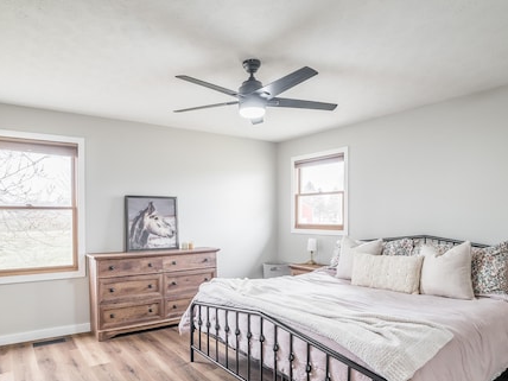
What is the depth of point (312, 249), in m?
5.000
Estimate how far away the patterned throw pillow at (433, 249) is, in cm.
350.8
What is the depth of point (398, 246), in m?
3.806
